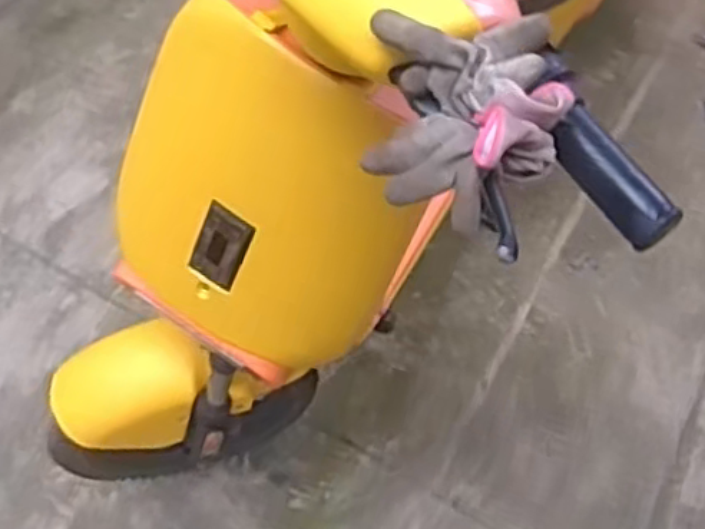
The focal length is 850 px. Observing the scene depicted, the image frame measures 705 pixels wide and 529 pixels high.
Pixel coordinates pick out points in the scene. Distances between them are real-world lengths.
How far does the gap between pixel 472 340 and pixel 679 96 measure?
636mm

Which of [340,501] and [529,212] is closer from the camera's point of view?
[340,501]

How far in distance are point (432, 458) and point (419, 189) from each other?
3.110ft

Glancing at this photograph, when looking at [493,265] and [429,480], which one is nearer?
[429,480]

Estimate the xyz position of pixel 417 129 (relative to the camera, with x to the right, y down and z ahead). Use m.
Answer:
(0.041, -0.085, 0.529)

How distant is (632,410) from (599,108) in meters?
0.592

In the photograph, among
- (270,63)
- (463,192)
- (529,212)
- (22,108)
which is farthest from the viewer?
(22,108)

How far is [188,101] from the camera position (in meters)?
0.769

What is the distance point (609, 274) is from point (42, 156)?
1095mm

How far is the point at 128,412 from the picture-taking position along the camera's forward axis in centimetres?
109.0

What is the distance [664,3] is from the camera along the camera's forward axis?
1.666 metres

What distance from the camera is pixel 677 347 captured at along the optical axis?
4.585 ft

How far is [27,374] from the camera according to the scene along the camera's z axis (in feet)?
5.034

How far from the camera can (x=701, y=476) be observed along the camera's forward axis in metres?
1.318

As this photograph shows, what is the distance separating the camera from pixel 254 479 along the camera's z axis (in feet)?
4.641

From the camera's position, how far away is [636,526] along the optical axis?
130.3cm

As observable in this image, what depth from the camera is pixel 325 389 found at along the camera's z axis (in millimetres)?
1448

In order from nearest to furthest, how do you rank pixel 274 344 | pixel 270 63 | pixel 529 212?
pixel 270 63
pixel 274 344
pixel 529 212

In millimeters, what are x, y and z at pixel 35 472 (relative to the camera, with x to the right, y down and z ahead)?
(-510, 336, 1454)

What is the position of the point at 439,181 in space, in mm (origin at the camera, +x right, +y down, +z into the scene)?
(53, -51, 513)

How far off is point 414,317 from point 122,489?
549 mm

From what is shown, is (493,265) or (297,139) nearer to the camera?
(297,139)

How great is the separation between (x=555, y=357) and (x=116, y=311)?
2.540ft
